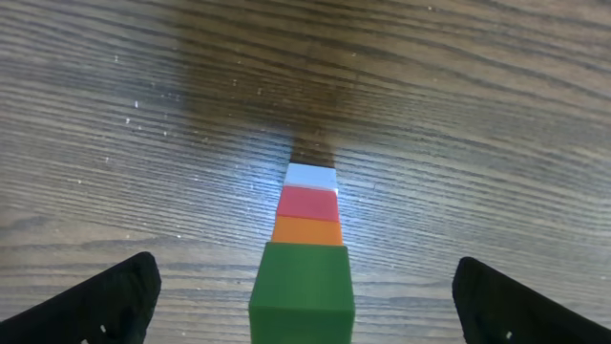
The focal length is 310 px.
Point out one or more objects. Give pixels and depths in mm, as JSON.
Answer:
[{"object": "green cube", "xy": [303, 287], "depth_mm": 90}]

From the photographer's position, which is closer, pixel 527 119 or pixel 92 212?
pixel 527 119

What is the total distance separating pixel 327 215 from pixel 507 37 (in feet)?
0.39

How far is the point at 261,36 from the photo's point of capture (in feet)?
0.48

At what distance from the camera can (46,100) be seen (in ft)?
0.53

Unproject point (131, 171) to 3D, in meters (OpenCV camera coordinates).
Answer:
(-0.098, -0.002, 0.176)

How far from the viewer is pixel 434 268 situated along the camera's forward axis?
7.57 inches

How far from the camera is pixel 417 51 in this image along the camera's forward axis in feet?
0.48

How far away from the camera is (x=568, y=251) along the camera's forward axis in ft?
0.60

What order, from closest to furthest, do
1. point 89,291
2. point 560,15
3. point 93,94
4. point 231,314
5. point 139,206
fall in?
1. point 89,291
2. point 560,15
3. point 93,94
4. point 139,206
5. point 231,314

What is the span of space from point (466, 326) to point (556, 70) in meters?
0.13

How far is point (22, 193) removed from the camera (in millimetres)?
184

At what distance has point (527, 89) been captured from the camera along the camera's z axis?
152mm

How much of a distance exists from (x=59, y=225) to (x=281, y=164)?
0.14 m

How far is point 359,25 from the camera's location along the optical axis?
0.14 m

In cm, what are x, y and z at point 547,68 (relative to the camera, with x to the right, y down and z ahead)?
(11.6, -5.1, 14.8)

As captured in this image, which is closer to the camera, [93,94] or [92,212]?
[93,94]

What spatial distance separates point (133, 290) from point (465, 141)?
160mm
